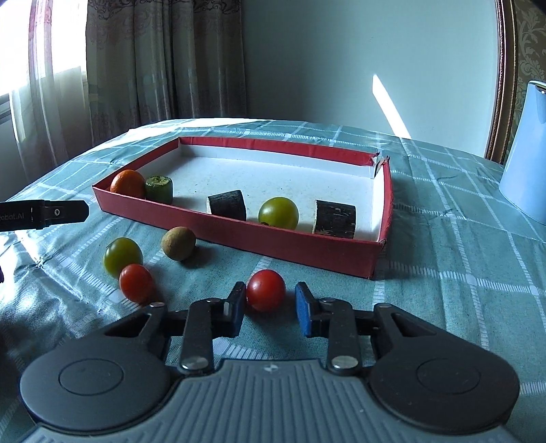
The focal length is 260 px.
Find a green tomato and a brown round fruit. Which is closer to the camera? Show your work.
Green tomato: at (123, 256), depth ≈ 16.5 cm
Brown round fruit: at (178, 243), depth ≈ 18.5 cm
Compare the depths: 16.5 < 18.5
Closer to the camera: green tomato
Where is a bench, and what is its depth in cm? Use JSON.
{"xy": [443, 258], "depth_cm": 18.7}
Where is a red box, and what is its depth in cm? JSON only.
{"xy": [239, 235], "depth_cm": 19.2}
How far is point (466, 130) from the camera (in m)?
0.705
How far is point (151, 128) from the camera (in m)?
0.614
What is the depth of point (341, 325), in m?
0.075
